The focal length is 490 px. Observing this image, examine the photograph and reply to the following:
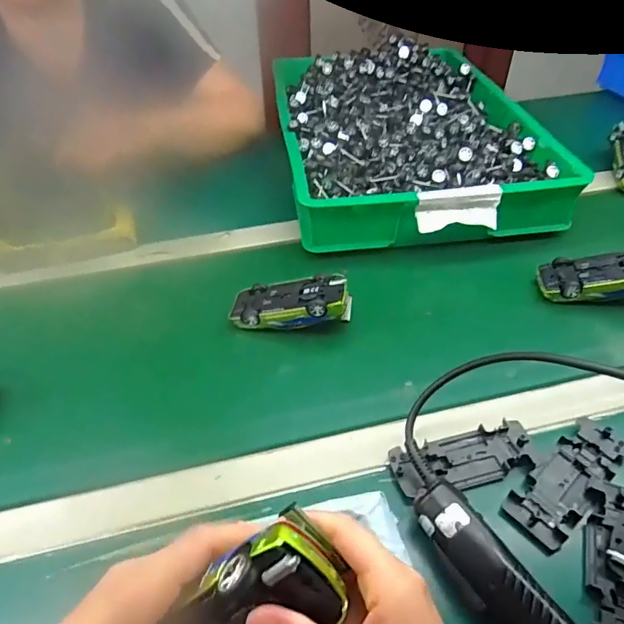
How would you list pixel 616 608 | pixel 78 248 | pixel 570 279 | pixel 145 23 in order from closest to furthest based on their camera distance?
pixel 616 608 < pixel 570 279 < pixel 78 248 < pixel 145 23

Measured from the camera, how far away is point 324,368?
0.539 m

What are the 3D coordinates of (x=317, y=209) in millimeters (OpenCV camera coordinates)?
(6, -121, 586)

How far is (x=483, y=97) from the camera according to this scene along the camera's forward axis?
2.786ft

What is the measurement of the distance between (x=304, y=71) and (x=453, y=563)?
784 mm

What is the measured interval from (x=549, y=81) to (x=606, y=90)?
1.951ft

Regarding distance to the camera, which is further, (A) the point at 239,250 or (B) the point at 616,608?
(A) the point at 239,250

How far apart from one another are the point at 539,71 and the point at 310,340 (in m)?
1.477

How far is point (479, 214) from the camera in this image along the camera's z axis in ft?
1.973

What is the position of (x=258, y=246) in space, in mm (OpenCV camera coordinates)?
(-70, -87, 648)

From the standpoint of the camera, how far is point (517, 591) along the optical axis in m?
0.318

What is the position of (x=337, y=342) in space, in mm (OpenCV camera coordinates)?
(28, 35, 557)

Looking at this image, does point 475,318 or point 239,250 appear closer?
point 475,318

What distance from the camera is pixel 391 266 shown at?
2.068 ft

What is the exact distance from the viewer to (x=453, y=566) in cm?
34.2

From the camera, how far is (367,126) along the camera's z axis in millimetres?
709

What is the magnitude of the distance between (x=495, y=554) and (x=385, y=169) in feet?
1.660

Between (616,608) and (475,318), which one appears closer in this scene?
(616,608)

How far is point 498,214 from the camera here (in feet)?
1.990

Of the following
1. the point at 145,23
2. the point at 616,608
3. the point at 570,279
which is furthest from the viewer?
the point at 145,23

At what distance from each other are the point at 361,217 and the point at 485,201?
15.0cm

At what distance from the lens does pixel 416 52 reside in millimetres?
850
